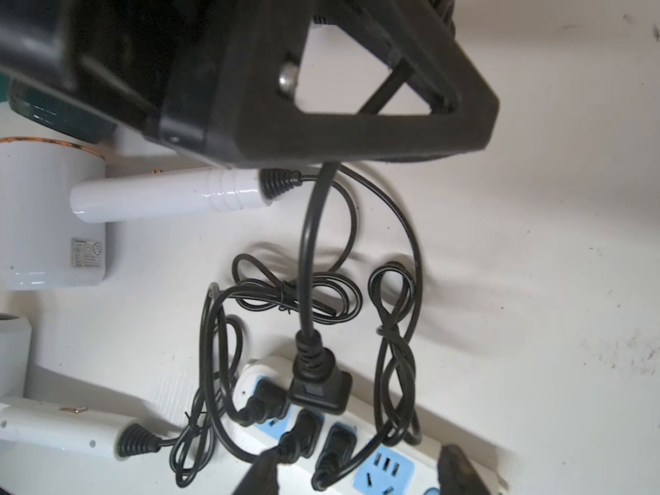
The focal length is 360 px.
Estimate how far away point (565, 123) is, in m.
0.24
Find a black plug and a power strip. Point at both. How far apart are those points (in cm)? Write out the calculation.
Black plug: at (338, 448), depth ≈ 23.5 cm
Power strip: at (393, 484), depth ≈ 23.7 cm
Difference in the image plane ≈ 4.2 cm
Depth difference = 23.7 − 23.5 = 0.2 cm
Distance = √(difference in the image plane² + depth difference²) = √(4.2² + 0.2²) = 4.2 cm
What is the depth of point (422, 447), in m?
0.24
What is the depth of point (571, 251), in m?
0.24
